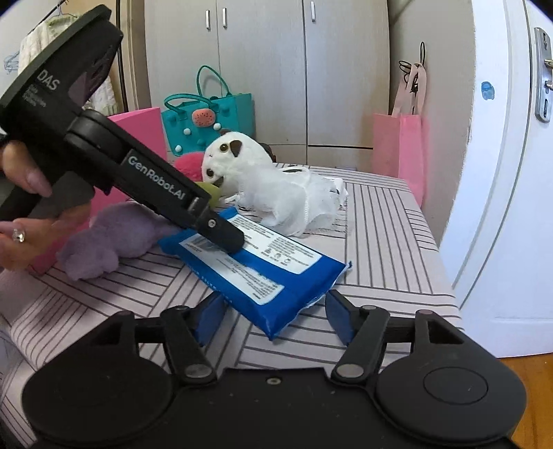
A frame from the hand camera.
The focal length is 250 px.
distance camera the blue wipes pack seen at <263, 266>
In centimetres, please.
16.6 cm
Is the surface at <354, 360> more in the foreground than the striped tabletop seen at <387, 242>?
yes
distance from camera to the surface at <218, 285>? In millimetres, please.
161 mm
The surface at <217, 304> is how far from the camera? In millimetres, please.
126 mm
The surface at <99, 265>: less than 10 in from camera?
yes
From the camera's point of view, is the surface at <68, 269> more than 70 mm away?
yes
